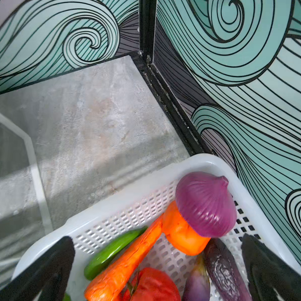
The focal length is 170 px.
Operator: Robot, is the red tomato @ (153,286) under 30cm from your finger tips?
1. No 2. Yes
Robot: 2
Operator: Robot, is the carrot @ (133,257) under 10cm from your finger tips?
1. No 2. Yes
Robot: 1
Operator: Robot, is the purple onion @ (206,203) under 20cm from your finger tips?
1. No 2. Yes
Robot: 2
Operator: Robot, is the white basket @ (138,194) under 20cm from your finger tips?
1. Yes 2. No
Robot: 1
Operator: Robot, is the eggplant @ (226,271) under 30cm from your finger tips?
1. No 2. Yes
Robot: 2
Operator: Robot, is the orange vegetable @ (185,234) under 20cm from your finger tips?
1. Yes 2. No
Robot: 1
